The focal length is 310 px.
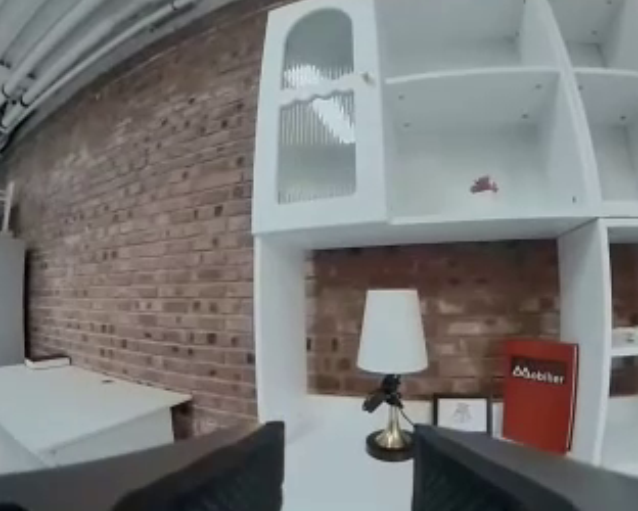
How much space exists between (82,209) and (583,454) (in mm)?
2309

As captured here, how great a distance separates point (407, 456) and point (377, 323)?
1.022 feet

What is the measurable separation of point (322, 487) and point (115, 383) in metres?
1.180

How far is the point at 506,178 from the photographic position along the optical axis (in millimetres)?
732

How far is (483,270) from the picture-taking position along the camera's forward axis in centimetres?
79.0

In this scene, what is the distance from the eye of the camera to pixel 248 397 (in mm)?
1026

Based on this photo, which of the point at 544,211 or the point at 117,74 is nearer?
the point at 544,211

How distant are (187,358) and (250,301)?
1.266ft

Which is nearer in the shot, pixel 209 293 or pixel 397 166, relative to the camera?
pixel 397 166

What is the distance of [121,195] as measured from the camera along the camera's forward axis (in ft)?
4.663

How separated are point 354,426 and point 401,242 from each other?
0.523 m

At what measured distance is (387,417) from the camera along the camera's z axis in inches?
29.71

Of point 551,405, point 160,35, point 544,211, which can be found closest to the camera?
point 544,211

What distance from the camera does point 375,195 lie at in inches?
23.15

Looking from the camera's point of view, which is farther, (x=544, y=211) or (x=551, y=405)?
(x=551, y=405)

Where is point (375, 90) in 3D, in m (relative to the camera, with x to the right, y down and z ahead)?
(0.115, -0.354, 0.616)

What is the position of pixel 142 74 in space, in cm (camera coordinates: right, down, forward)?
(-101.0, -102.5, 152.6)

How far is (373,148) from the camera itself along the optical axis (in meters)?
0.601

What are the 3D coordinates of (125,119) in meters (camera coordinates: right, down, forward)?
(-1.060, -0.746, 1.507)

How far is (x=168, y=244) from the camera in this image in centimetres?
124.4

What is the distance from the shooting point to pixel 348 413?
796 millimetres

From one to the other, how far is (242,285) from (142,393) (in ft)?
2.099

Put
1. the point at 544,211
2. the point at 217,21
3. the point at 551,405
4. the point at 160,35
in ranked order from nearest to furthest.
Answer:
the point at 544,211 < the point at 551,405 < the point at 217,21 < the point at 160,35
